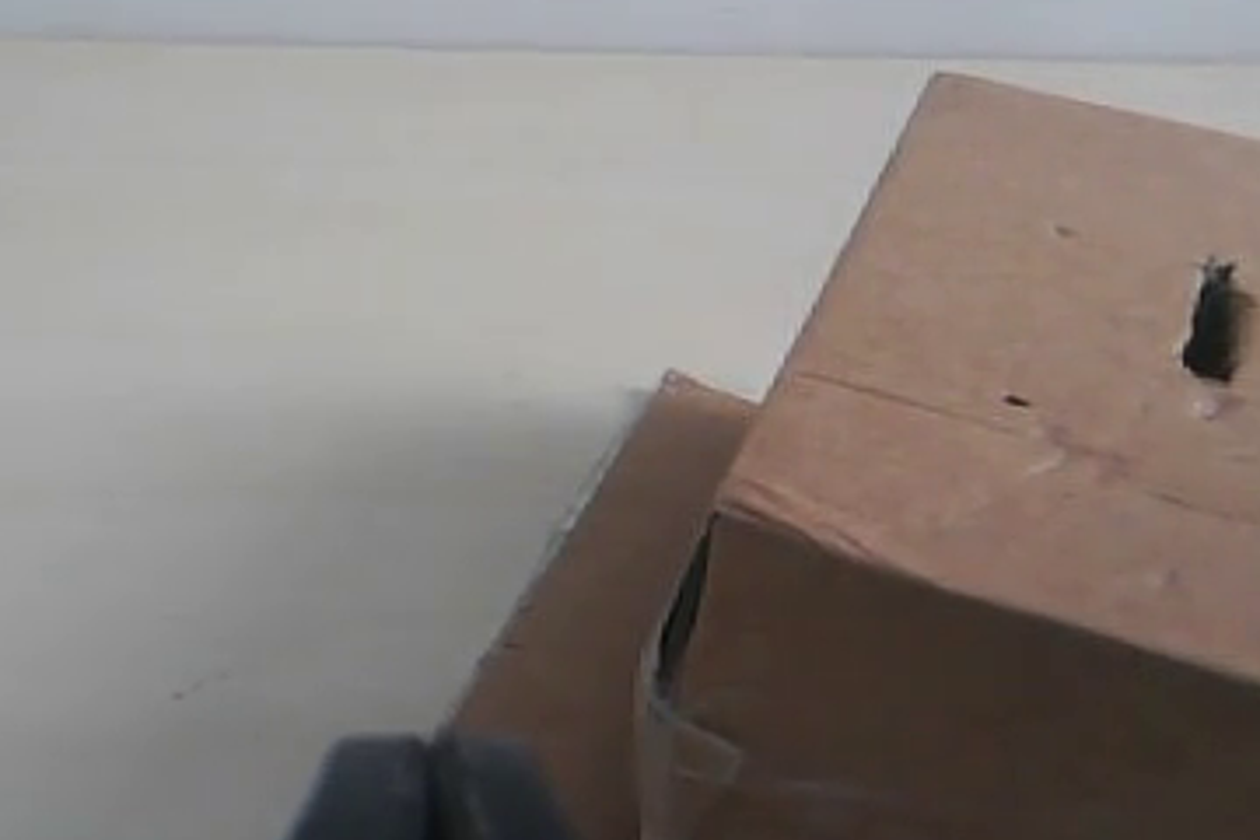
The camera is 27.1 cm above the table.
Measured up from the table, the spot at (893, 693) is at 8.8 cm.
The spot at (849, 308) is 10.9 cm above the table.
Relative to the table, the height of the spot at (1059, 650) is 10.5 cm.
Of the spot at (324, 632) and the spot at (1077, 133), the spot at (1077, 133) is higher.
